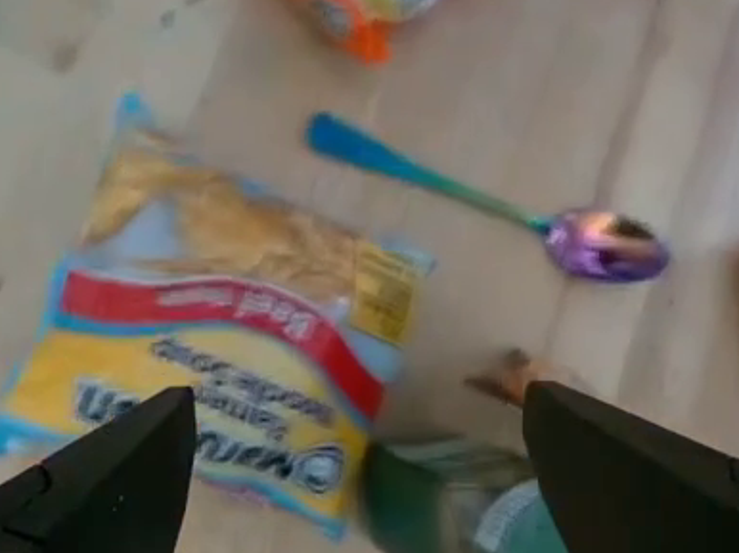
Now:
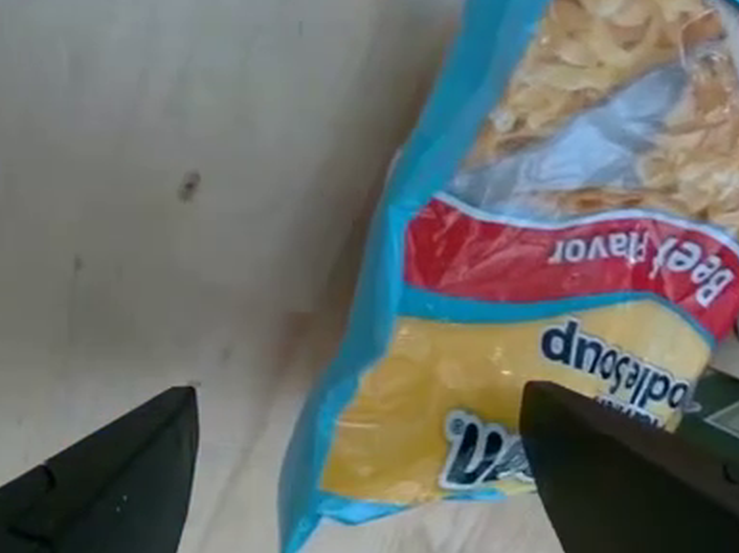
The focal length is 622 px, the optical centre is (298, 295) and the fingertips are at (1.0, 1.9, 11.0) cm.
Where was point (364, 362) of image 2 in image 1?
[31, 351]
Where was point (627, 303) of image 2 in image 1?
[218, 329]
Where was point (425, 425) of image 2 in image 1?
[63, 385]
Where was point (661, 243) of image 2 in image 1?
[240, 294]
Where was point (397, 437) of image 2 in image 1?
[46, 390]
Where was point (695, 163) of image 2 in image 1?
[224, 243]
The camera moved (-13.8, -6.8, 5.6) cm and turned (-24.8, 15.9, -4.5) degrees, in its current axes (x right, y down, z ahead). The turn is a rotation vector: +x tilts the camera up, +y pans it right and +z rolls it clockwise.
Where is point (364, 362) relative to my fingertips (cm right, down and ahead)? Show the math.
In image 1: (31, 351)
Lens distortion: small
With the camera's turn undone = (31, 351) rotated by (24.8, -15.9, 4.5) degrees = (-234, 18)
Parallax in x = -234 - 364 = -598 px
Pixels from centre = -234 - 298 = -532 px
Depth = (focal length × move right - pixels from centre × move ahead) / parallax = (622 × (-13.8) - (-532) × 5.6) / (-598) = (-8583.6 - (-2979.2)) / (-598) = -5604.4 / (-598) = 9.4 cm
Right of the camera = (x - centre x) × depth / focal length = (364 - 298) × 9.4 / 622 = 1.0 cm
Down from the camera = (y - centre y) × depth / focal length = (362 - 295) × 9.4 / 622 = 1.0 cm
Offset = (right, down, depth) - fingertips = (1.0, 1.0, 9.4) - (1.0, 1.9, 11.0) = (0.0, -0.9, -1.6) cm
Between the fingers? maybe
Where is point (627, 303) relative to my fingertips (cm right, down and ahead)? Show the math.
In image 1: (218, 329)
Lens distortion: small
With the camera's turn undone = (218, 329) rotated by (24.8, -15.9, 4.5) degrees = (23, 21)
Parallax in x = 23 - 627 = -604 px
Pixels from centre = 23 - 298 = -275 px
Depth = (focal length × move right - pixels from centre × move ahead) / parallax = (622 × (-13.8) - (-275) × 5.6) / (-604) = (-8583.6 - (-1540)) / (-604) = -7043.6 / (-604) = 11.7 cm
Right of the camera = (x - centre x) × depth / focal length = (627 - 298) × 11.7 / 622 = 6.2 cm
Down from the camera = (y - centre y) × depth / focal length = (303 - 295) × 11.7 / 622 = 0.2 cm
Offset = (right, down, depth) - fingertips = (6.2, 0.2, 11.7) - (1.0, 1.9, 11.0) = (5.2, -1.7, 0.7) cm
Between the fingers? no
